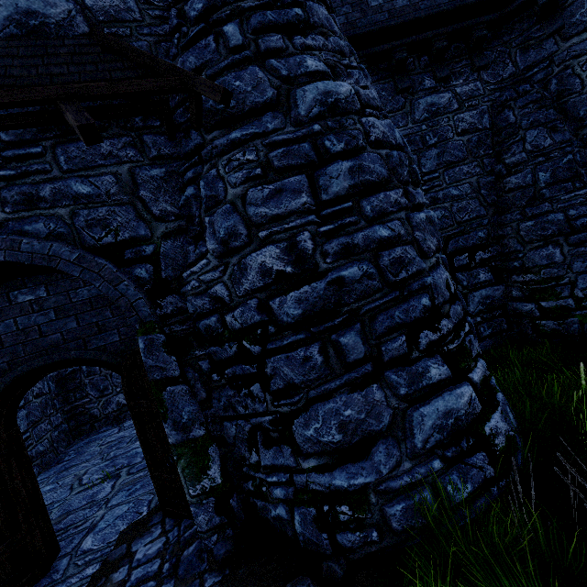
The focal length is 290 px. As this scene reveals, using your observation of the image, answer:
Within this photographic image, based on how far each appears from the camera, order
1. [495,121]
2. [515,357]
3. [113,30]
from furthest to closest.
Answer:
[495,121]
[515,357]
[113,30]

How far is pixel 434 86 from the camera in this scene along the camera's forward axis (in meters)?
7.29

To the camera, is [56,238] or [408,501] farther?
[56,238]

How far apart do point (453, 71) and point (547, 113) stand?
7.81ft

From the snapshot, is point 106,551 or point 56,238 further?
point 106,551

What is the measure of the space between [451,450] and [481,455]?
0.35 metres

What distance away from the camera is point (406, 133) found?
7289mm

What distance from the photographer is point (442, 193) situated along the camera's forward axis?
735 cm

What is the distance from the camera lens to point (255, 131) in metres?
3.49

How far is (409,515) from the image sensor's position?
3.11 metres

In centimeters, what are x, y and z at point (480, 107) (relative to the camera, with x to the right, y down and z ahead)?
(466, -464, 733)

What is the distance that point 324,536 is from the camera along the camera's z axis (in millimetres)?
3184

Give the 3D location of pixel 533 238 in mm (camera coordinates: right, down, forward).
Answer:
(5411, -1231, 6621)

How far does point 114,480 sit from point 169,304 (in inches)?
200

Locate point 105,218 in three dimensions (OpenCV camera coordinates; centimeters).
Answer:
(-237, -94, 370)

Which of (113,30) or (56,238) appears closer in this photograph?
(56,238)

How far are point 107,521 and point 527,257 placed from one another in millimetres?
9833

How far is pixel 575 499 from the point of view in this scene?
2.97m

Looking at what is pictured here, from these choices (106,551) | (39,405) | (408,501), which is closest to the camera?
(408,501)

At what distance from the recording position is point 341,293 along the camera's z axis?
3.42 m

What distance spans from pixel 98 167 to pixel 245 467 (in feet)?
14.3

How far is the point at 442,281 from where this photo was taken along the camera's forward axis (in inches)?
155

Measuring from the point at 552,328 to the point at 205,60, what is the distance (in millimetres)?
8293
